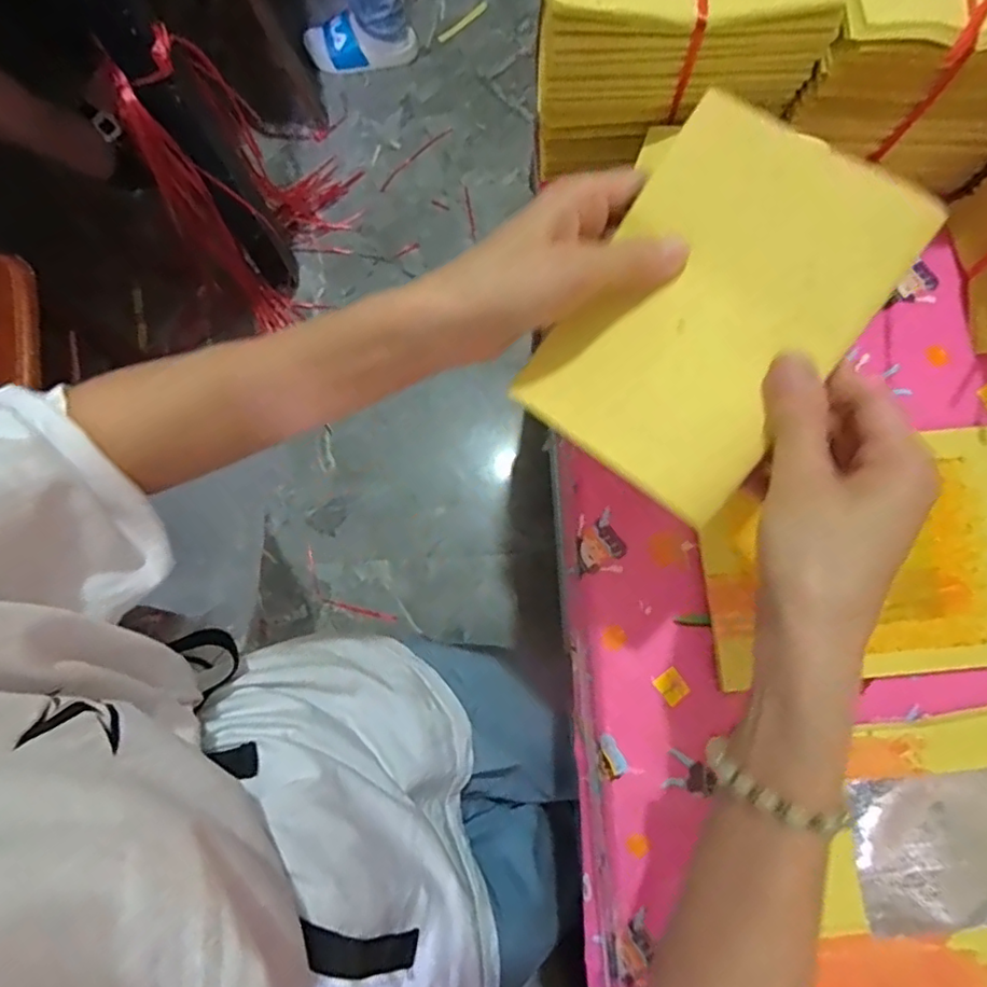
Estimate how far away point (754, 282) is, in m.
0.28
